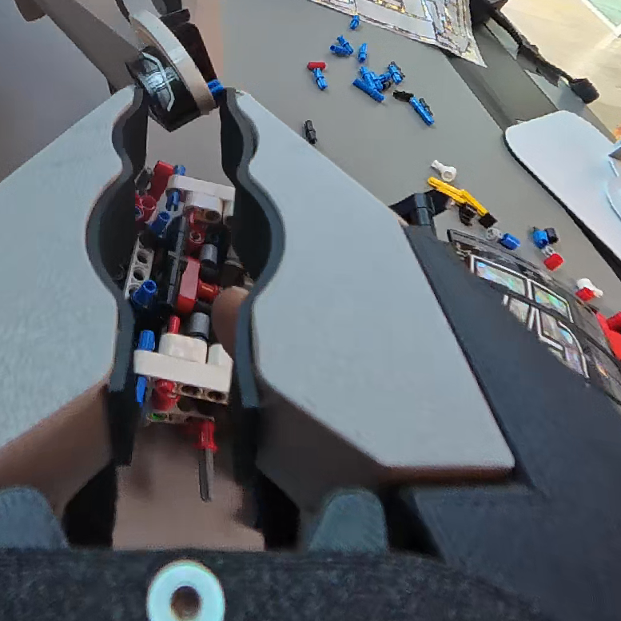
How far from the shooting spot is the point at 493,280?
25.7cm

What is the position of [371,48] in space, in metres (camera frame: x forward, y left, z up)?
(0.484, -0.048, 0.205)

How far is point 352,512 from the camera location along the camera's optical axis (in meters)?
0.067

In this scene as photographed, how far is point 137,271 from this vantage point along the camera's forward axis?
0.231 meters

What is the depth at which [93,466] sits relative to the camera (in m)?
0.076

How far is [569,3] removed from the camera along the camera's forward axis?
12.547ft

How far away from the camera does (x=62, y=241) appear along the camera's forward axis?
0.282ft

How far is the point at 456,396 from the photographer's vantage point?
78mm

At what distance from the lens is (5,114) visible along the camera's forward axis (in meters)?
0.255

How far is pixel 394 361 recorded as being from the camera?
0.263 ft

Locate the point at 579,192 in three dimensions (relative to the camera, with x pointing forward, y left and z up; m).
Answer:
(0.513, -0.194, 0.094)
